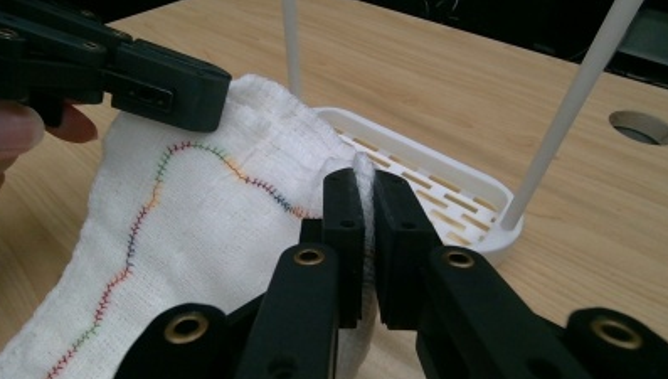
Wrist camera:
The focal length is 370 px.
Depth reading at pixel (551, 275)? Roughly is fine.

206 mm

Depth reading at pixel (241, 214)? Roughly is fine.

137 mm

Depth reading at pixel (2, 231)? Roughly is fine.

223 mm

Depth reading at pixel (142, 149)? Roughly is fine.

156 mm

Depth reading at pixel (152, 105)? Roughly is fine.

137 mm

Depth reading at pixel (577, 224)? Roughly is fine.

232 mm

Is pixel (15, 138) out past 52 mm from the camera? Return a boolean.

true

